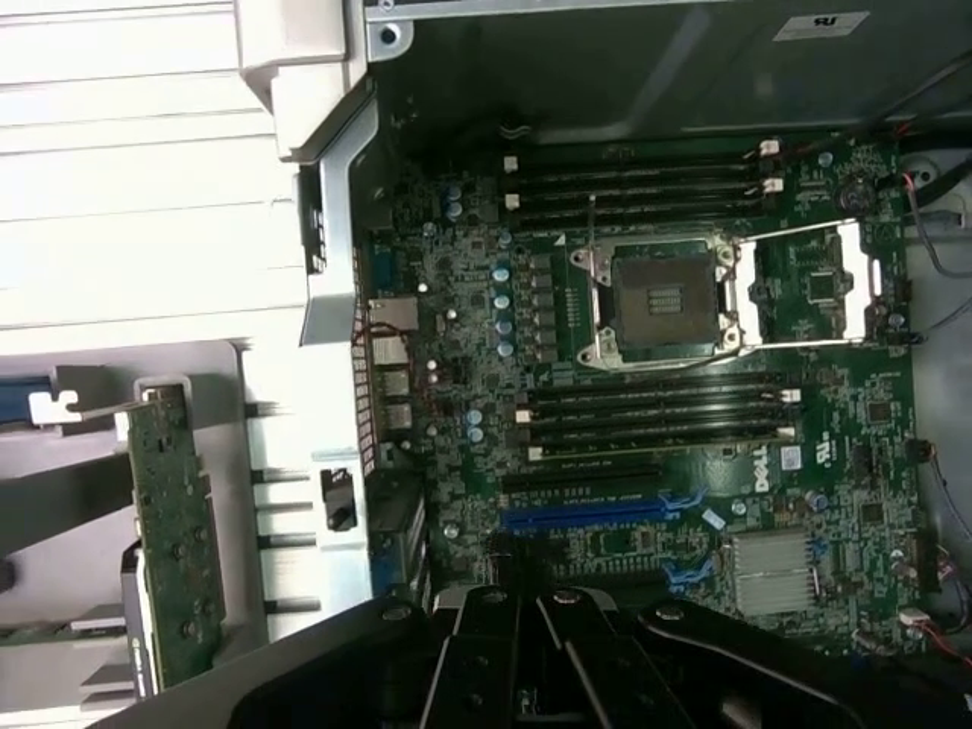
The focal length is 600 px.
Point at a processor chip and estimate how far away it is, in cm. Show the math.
Pixel: (665, 304)
Opposite edges: (615, 303), (715, 297)
Apparent span = sqrt((715 - 615)^2 + (303 - 297)^2) = 100 px
True span: about 5.7 cm
Distance from the camera = focal length * true span / apparent span = 600 * 5.7 / 100 = 34.2 cm
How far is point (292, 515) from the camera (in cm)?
35.7
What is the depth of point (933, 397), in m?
0.358
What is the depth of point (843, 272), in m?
0.300
